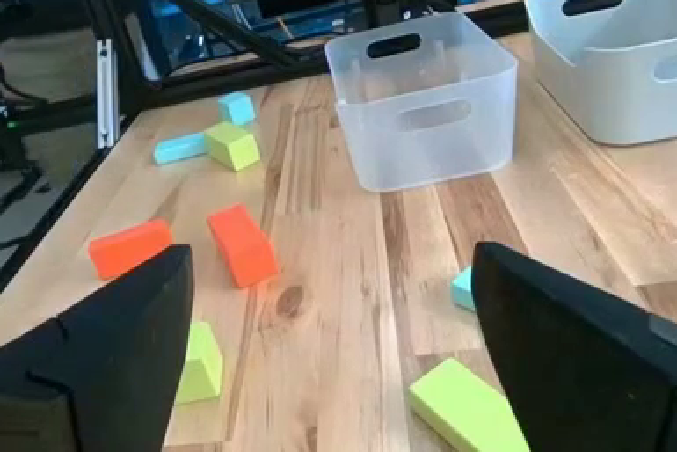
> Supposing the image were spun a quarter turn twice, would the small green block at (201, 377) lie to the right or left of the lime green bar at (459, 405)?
right
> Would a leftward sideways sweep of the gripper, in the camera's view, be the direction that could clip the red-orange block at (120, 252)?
yes
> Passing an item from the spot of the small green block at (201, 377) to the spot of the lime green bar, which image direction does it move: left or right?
right
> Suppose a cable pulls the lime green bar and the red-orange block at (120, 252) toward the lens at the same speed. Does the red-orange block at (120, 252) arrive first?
no
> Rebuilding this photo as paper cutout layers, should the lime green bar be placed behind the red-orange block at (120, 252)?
no
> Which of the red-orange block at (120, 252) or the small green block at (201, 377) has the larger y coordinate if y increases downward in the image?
the small green block
